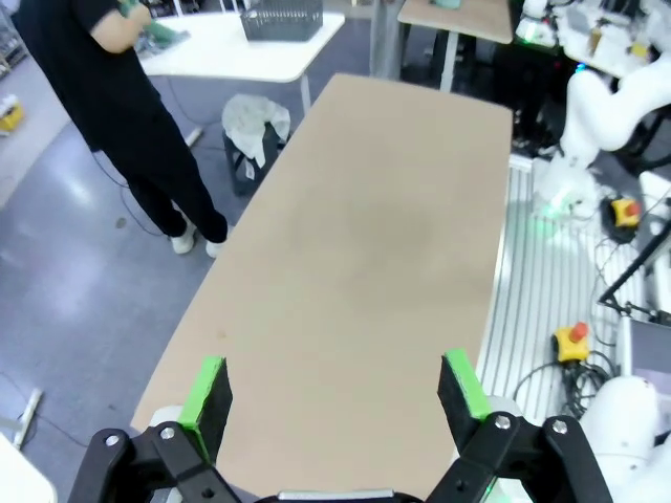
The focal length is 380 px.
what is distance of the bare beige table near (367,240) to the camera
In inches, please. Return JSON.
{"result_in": 33.1}

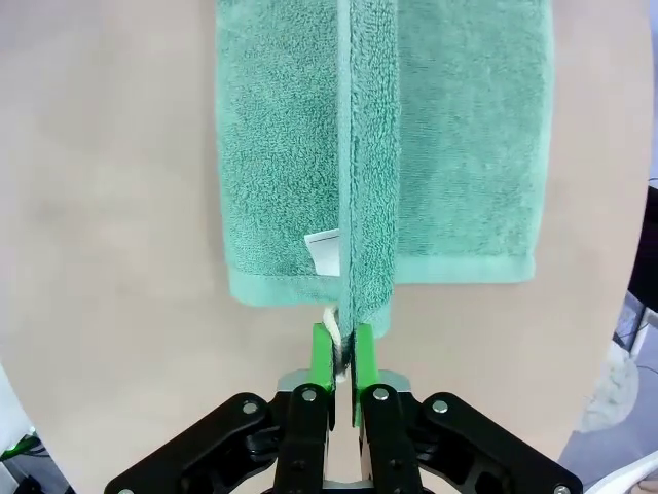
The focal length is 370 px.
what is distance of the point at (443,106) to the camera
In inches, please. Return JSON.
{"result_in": 7.7}

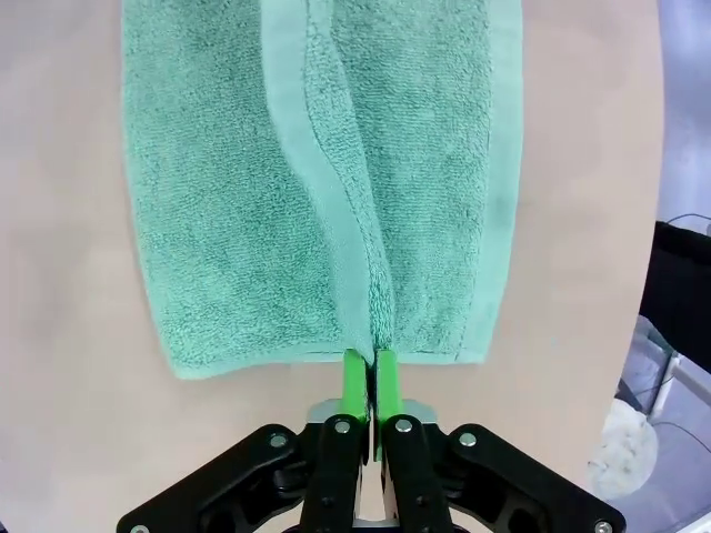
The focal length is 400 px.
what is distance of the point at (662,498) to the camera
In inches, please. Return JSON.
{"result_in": 65.8}

